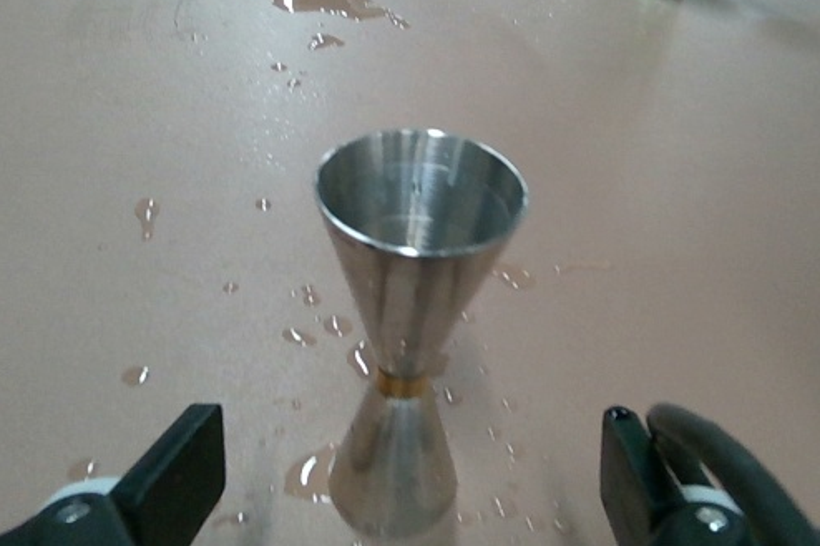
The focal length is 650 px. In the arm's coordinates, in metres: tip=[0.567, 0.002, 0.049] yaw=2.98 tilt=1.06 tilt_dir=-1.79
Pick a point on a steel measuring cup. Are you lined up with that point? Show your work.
Steel measuring cup: pixel (410, 319)
Spot straight below the gripper: (412, 440)
Offset right in the picture ≈ -0.003 m
Offset up in the picture ≈ 0.004 m
Picture right, in the arm's axes = (cos(yaw), sin(yaw)) = (cos(2.98), sin(2.98)) = (-0.987, 0.161)
Picture up, in the arm's axes = (-sin(yaw), cos(yaw)) = (-0.161, -0.987)
Move = offset right × picture right + offset up × picture up = -0.003 × (-0.987, 0.161) + 0.004 × (-0.161, -0.987) = (0.002, -0.004) m
Target = tip + move = (0.567, 0.002) + (0.002, -0.004) = (0.569, -0.002) m
Distance to move = √(0.002² + (-0.004)²) = 0.004 m
Lined up (within 0.02 m)? 0.004 < 0.02, so yes
